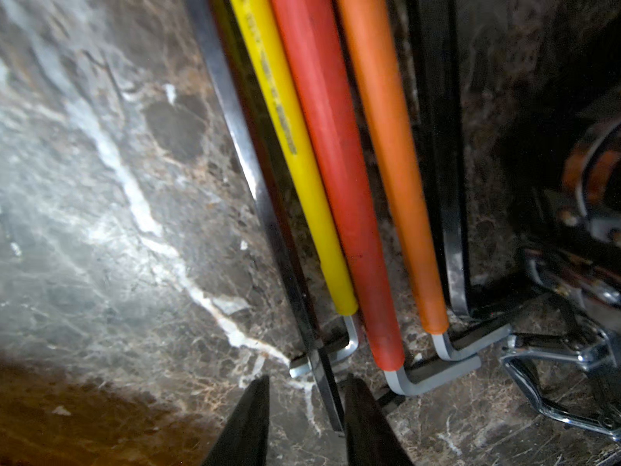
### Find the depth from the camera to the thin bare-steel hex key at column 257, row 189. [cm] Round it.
Around 8 cm.

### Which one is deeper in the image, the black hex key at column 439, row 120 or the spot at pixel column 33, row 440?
The spot at pixel column 33, row 440.

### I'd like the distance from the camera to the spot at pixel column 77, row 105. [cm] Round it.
Around 7 cm.

